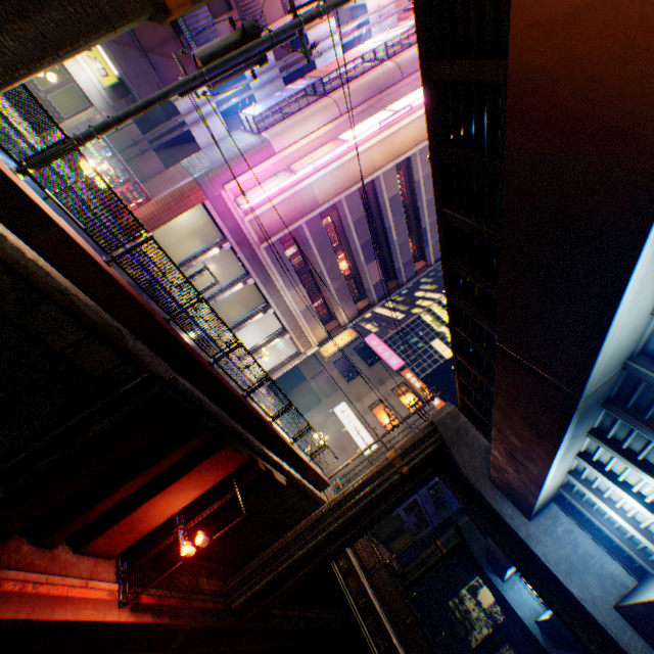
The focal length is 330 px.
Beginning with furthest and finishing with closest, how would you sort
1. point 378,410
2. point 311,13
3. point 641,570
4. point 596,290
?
point 378,410 > point 641,570 > point 311,13 > point 596,290

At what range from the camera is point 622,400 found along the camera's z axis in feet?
26.1

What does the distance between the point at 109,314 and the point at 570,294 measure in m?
10.1

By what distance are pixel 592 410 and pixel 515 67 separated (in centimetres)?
774

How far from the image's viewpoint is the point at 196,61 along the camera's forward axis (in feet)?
26.5

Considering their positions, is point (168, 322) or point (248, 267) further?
point (248, 267)

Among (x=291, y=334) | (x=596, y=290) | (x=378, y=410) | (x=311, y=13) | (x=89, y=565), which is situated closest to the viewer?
(x=596, y=290)

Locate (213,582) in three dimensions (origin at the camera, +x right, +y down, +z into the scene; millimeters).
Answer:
(-5651, 12696, 16219)

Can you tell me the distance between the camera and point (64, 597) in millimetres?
9711

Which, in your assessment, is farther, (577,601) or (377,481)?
(377,481)

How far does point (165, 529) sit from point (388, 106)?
24.3 meters

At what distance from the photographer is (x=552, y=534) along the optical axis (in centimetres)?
1345

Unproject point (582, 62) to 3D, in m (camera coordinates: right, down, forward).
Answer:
(2.76, -2.85, 3.53)

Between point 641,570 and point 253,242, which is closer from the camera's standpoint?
point 641,570

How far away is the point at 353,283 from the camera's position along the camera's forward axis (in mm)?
28109

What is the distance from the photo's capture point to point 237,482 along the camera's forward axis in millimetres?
13156

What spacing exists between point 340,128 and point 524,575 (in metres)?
24.5

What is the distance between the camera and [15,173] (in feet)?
21.4

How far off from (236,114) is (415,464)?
26850 mm

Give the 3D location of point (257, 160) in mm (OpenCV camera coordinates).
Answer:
(-3836, -9101, 17922)

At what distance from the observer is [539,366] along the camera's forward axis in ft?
23.9

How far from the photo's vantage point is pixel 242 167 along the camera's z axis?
17766mm

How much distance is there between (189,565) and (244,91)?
28319 millimetres
